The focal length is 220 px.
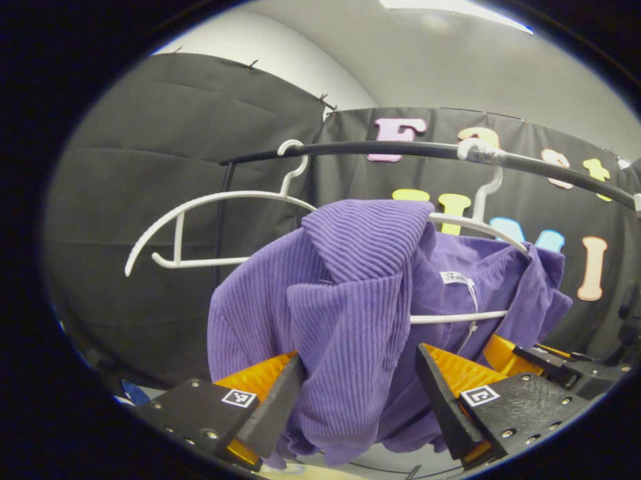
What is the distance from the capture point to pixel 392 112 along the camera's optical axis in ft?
3.273

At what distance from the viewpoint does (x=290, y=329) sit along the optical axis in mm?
134

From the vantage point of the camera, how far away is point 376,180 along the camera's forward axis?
992 mm

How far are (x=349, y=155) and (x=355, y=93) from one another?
4.865 feet

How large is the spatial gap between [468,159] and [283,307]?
0.227 m

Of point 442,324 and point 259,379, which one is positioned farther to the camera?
point 442,324

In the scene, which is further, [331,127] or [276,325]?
[331,127]

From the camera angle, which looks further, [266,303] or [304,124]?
[304,124]

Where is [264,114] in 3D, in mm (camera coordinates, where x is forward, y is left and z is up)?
(958, 339, 780)

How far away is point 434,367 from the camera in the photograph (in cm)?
9.2

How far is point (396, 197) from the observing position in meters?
0.927

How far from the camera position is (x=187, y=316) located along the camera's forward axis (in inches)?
31.68

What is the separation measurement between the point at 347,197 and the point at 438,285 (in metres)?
0.933

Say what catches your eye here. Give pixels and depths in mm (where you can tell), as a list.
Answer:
- black rail (394, 149): 214 mm
- bare white hanger (179, 236)
- purple ribbed jacket (354, 300): 103 mm

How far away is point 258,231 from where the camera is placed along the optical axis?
1.035 meters

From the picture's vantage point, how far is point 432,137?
86.5 centimetres

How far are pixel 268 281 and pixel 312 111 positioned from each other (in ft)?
4.751

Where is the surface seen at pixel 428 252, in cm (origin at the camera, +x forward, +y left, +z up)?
(17.7, -9.8, -1.3)
